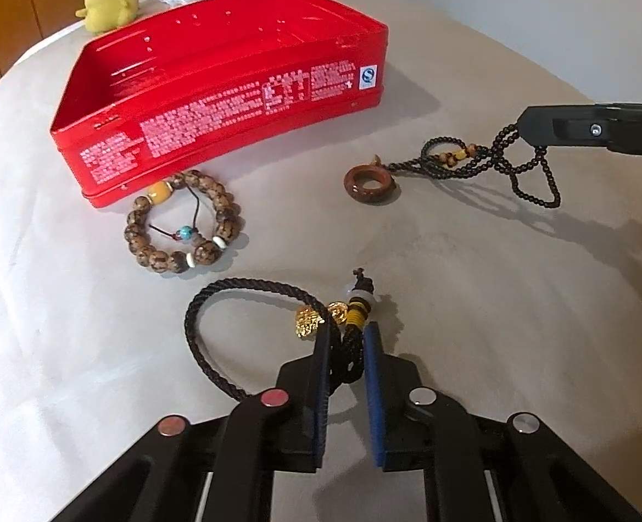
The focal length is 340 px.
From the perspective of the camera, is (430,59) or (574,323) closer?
(574,323)

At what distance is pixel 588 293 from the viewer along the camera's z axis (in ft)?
0.505

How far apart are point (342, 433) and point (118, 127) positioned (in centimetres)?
20.1

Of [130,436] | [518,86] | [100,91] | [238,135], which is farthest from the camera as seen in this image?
[518,86]

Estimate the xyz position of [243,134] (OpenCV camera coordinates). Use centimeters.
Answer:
(-5.5, -8.6, 21.6)

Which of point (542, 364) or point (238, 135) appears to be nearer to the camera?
point (542, 364)

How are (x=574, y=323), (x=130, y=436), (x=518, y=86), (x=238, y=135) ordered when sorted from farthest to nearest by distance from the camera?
(x=518, y=86) → (x=238, y=135) → (x=574, y=323) → (x=130, y=436)

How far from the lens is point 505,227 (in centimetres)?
18.1

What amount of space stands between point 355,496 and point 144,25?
445mm

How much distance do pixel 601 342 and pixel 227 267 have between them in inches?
8.28

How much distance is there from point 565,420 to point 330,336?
12.4 centimetres

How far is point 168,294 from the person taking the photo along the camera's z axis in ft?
0.523

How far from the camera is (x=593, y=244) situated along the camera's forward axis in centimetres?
17.3

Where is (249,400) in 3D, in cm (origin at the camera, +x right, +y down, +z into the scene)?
(-1.9, 3.5, 7.9)

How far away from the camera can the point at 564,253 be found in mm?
170

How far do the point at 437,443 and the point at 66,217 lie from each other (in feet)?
0.838

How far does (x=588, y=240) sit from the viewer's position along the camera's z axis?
175mm

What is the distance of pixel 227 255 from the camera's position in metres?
0.172

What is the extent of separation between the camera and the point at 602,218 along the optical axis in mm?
186

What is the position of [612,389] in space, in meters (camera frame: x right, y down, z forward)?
(0.155, 0.073, 0.121)

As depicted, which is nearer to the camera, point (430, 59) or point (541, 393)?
point (541, 393)

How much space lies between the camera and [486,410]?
4.92 inches

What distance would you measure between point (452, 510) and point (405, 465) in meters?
0.023
